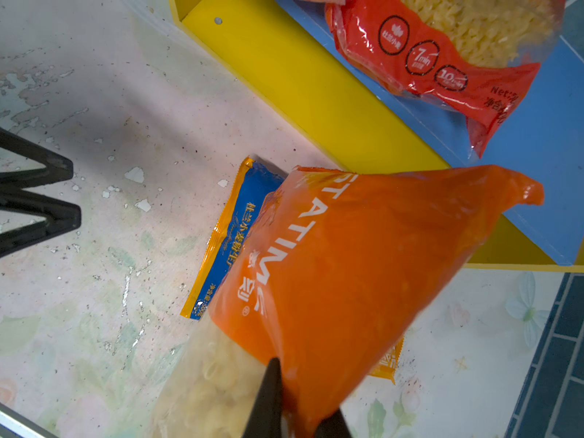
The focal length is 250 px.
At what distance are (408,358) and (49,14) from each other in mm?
615

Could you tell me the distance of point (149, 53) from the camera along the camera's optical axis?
319 millimetres

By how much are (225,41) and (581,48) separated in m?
0.499

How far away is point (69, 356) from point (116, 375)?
2.00 inches

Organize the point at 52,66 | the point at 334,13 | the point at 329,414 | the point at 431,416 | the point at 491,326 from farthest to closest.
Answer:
the point at 491,326 > the point at 431,416 > the point at 52,66 > the point at 334,13 > the point at 329,414

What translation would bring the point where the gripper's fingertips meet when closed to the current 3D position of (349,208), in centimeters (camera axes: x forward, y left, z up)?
(0.4, -2.4, 5.8)

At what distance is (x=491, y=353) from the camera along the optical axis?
1.266 feet

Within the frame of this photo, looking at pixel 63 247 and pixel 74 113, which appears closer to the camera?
pixel 63 247

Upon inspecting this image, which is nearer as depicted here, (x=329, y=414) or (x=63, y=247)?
(x=329, y=414)

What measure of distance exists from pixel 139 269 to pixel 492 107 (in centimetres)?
36.2

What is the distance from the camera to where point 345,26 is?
0.179 m

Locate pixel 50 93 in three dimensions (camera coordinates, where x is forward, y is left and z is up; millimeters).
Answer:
(288, 276, 134)

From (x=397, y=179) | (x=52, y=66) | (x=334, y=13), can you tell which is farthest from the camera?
(x=52, y=66)

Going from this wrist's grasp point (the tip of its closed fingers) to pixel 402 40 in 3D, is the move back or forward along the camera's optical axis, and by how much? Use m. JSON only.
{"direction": "forward", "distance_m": 0.087}

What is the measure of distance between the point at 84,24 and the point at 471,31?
41.0 cm

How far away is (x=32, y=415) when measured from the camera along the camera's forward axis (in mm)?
245

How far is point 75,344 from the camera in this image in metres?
0.262

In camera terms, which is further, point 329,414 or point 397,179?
point 397,179

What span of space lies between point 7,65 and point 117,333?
306 mm

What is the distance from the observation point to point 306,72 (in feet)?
1.163

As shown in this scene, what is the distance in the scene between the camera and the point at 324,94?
0.357 meters

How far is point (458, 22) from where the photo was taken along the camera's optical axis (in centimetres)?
18.5

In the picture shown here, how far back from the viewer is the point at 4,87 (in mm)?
279

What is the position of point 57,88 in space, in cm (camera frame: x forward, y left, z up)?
(29.0, 27.1, 14.1)

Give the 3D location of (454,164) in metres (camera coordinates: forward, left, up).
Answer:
(0.239, -0.155, 0.049)

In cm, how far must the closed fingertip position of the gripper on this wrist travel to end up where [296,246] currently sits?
4.4

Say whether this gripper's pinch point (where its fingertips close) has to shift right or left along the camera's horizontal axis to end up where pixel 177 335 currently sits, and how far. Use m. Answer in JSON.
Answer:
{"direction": "left", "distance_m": 0.133}
